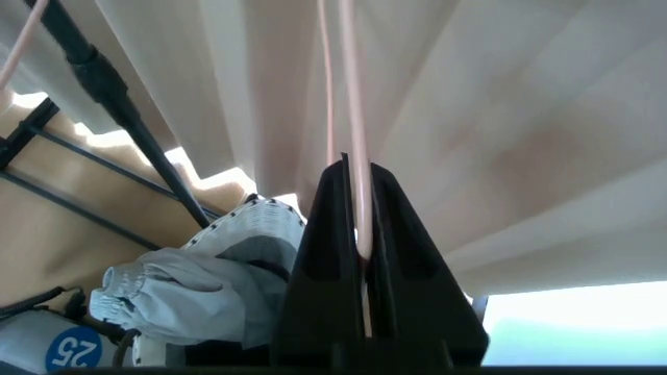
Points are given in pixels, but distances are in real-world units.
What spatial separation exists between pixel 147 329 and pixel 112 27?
0.49 m

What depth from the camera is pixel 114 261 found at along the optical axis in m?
0.93

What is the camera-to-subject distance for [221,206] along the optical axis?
3.431 ft

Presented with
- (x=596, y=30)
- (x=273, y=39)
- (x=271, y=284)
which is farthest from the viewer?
(x=271, y=284)

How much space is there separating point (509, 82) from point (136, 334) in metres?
0.64

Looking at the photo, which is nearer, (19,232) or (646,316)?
(646,316)

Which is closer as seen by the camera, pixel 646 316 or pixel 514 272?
pixel 646 316

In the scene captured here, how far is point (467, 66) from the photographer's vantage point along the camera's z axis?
437mm

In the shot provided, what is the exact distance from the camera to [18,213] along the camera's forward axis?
0.93 metres

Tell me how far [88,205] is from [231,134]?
19.08 inches

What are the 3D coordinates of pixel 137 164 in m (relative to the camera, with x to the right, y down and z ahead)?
(-0.584, -0.067, 1.014)

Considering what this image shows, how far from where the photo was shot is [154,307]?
1.619ft

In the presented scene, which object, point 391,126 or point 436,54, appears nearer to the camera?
point 436,54

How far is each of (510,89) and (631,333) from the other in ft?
1.78

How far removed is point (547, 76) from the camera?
412mm

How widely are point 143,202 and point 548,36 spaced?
102.2cm

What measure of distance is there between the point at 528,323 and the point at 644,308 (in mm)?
257

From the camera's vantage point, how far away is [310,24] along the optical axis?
46.3 cm

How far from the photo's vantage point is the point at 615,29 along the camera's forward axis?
33.4 cm

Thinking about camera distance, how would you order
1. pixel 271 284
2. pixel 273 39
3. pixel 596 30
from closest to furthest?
pixel 596 30 → pixel 273 39 → pixel 271 284

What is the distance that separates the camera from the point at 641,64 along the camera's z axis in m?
0.36

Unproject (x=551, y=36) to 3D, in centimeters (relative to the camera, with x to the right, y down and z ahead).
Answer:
(24.1, -16.2, 36.2)

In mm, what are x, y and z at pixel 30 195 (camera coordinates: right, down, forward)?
(-855, 26, 949)
